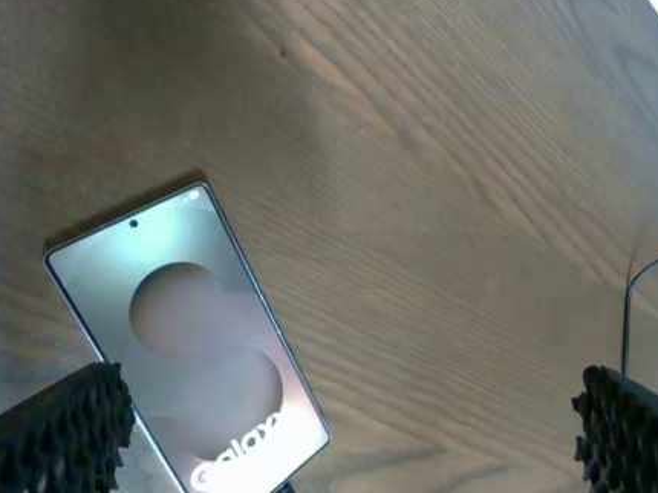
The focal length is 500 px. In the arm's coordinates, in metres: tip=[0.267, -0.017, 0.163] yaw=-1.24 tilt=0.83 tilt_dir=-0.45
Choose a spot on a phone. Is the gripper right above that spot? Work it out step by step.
Phone: at (152, 276)
Where the gripper would land: (139, 317)
Gap right in the image: about 0.004 m
Gap up in the image: about 0.019 m
Image right, in the arm's axes = (cos(yaw), sin(yaw)) = (cos(-1.24), sin(-1.24)) = (0.325, -0.946)
Image up, in the arm's axes = (-sin(yaw), cos(yaw)) = (0.946, 0.325)
Move = gap right * image right + gap up * image up = 0.004 * (0.325, -0.946) + 0.019 * (0.946, 0.325) = (0.019, 0.002) m
Target = tip + move = (0.267, -0.017) + (0.019, 0.002) = (0.286, -0.015) m
Length of the move = sqrt(0.019^2 + 0.002^2) = 0.019 m
Lined up (within 0.02 m)? 0.019 < 0.02, so yes
